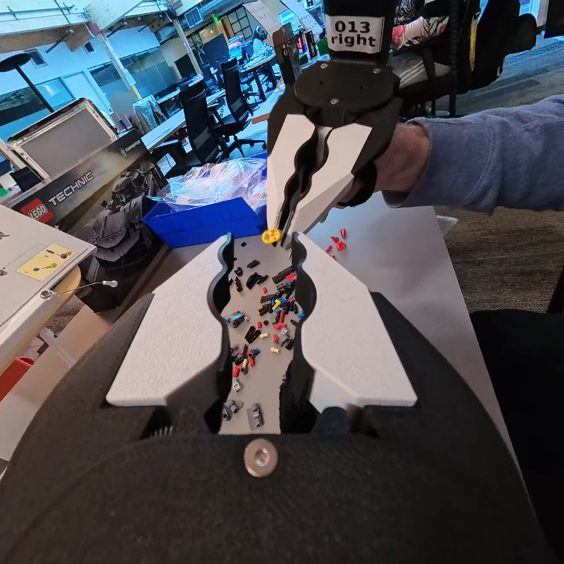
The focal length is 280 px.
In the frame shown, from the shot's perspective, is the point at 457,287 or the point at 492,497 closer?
the point at 492,497

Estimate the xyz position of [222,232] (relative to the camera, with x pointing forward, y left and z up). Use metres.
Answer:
(0.610, 0.138, 0.116)

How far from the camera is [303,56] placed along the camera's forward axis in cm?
228.1

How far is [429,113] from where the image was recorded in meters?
2.135

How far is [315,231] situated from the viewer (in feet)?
1.769

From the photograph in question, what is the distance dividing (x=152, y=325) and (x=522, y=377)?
0.423 metres

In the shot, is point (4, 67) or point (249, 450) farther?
point (4, 67)

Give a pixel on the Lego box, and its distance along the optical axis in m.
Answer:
[82, 191], 0.525 m

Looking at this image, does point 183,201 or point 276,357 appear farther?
point 183,201

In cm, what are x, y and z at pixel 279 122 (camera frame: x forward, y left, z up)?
(19.9, 0.3, 12.0)

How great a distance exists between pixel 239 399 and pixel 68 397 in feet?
1.014

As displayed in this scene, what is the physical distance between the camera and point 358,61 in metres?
0.206

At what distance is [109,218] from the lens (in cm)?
57.7

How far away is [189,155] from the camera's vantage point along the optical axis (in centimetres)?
268.1

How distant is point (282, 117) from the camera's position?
0.200 m

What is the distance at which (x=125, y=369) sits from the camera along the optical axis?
68mm

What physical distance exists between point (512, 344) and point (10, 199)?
4789mm

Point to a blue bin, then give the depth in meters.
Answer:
(204, 224), 0.596 meters

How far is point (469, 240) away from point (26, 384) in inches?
65.88
